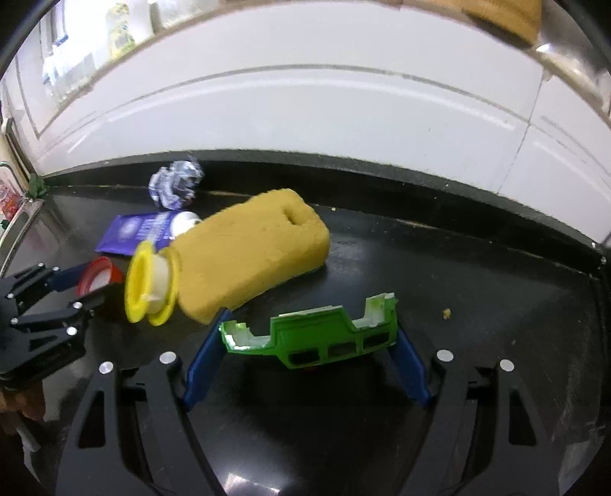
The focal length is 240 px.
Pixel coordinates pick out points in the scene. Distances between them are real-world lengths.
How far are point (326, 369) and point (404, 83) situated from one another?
0.18m

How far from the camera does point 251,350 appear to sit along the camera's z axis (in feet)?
0.29

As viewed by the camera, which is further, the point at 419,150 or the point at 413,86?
the point at 419,150

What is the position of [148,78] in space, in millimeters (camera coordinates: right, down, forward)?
(-151, -163, 137)

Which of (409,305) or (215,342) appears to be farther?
(409,305)

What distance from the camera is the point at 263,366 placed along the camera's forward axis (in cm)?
12.2

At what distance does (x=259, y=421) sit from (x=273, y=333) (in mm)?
66

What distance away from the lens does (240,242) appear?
0.455 ft

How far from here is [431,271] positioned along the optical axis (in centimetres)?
15.5

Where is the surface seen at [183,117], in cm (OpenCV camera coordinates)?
(-11.6, -12.5, 17.1)

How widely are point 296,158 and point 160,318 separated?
0.15 metres

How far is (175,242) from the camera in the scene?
0.14 meters

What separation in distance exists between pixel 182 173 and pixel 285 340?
170 millimetres

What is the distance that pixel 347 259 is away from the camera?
16.5 cm

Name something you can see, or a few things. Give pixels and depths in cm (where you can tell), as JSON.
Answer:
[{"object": "lid", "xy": [97, 274]}, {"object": "yellow sponge", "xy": [252, 255], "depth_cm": 13.3}, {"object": "crumb", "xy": [446, 313], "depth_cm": 13.4}]

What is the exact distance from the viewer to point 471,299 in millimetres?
138

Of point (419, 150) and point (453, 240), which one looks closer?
point (419, 150)

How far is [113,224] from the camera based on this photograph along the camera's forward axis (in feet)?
0.66
